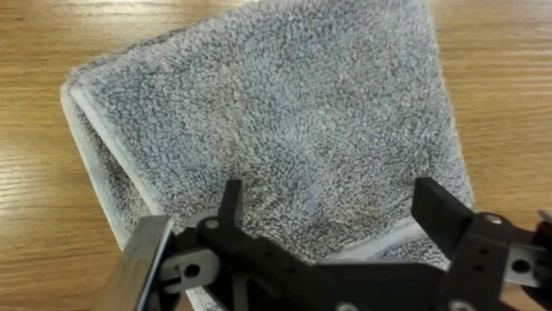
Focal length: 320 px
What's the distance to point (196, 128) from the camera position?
160 mm.
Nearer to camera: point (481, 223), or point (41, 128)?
Point (481, 223).
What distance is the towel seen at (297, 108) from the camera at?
164 mm.
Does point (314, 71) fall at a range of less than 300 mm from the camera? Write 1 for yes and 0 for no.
1
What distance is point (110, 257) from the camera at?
175 mm.
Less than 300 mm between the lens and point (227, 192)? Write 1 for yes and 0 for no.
1
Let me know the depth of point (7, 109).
155 mm.
